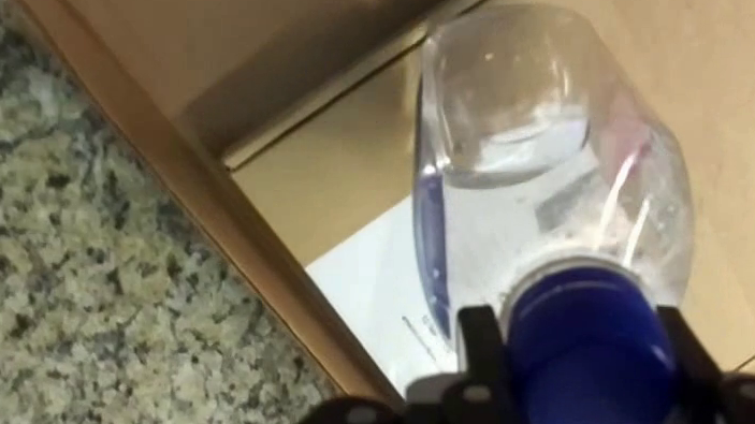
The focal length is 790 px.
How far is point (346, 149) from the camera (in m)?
0.308
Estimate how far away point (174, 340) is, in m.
0.347
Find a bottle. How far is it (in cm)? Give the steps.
Position in the image: (553, 213)
Edge pixels: (415, 229), (693, 229)
Size in the image = 693 - 415 = 278 px
Actual size ≈ 7.1 cm
Depth = focal length · actual size / size in the image = 790 · 7.1 / 278 = 20.2 cm
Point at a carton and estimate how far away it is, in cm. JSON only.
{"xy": [234, 14], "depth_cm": 30.1}
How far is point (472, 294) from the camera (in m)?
0.192
